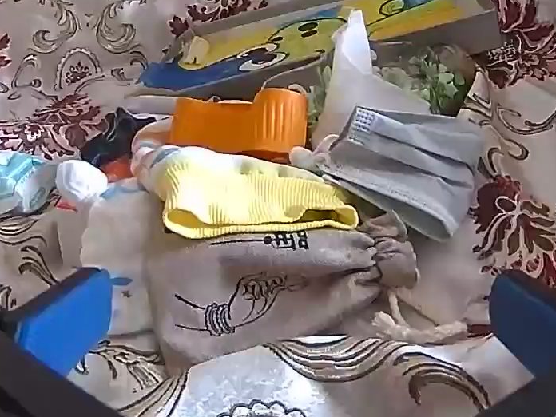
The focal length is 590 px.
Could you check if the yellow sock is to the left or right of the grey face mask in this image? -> Left
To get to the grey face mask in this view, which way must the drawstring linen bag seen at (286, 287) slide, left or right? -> Right
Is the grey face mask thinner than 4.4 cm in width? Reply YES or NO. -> NO
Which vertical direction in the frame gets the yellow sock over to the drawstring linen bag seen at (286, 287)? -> Down
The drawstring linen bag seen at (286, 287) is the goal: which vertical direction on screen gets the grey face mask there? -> Down
